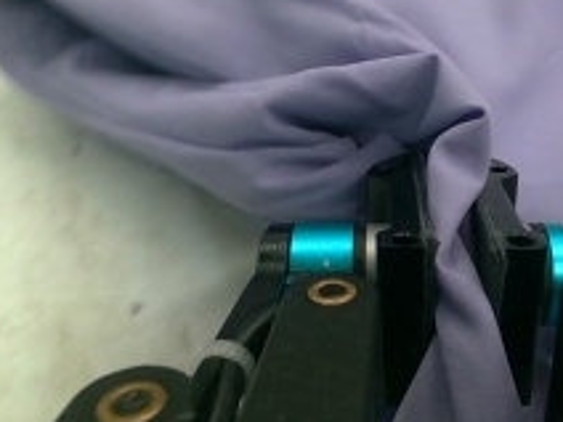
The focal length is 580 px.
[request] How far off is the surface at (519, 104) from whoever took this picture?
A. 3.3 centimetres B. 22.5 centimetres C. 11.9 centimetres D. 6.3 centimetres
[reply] C
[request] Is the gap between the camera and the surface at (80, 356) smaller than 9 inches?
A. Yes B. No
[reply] A
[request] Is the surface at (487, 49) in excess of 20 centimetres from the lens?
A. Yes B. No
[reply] B
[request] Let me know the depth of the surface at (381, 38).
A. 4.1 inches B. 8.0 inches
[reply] A
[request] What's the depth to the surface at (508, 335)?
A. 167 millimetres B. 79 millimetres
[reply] B
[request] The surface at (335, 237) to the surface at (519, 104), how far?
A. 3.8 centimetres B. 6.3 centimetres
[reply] B
